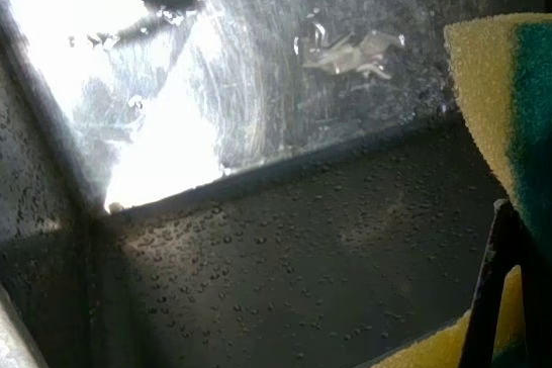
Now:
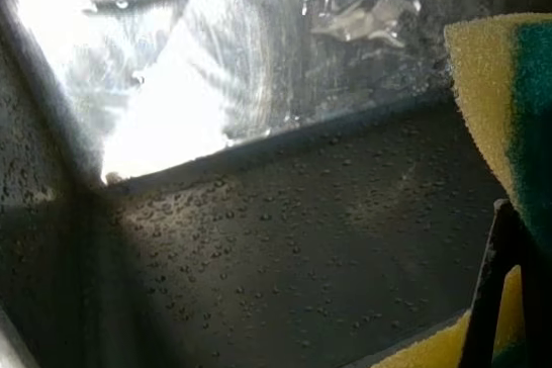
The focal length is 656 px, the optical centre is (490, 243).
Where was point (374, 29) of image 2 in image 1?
[362, 63]
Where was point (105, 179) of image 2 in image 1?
[108, 208]
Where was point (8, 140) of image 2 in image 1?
[21, 169]
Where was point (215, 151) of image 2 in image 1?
[213, 180]
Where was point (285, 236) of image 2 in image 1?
[280, 257]
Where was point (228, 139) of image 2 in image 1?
[225, 168]
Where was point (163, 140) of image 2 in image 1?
[163, 170]
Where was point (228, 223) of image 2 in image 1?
[226, 247]
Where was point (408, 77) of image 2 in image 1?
[396, 107]
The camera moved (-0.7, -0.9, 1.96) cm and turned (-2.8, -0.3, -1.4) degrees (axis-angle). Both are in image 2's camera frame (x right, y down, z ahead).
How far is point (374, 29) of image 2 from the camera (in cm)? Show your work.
Match in image 1: (362, 63)
Lens distortion: small
Without the rotation = (362, 63) rotated by (2.8, 0.3, 1.4) degrees = (369, 25)
Disparity in x = 369 - 374 = -5 px, too small to triangulate
Estimated depth ≈ 42.9 cm
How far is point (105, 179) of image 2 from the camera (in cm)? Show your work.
Match in image 1: (108, 208)
Lens distortion: small
Without the rotation = (108, 208) rotated by (2.8, 0.3, 1.4) degrees = (112, 167)
Disparity in y = 167 - 179 = -12 px
Pixels from centre = 167 - 243 = -76 px
Depth = (focal length × move down - pixels from centre × move ahead) / disparity = (656 × (-0.9) - (-76) × 1.96) / (-12) = (-590.4 - (-148.96)) / (-12) = -441.44 / (-12) = 36.8 cm
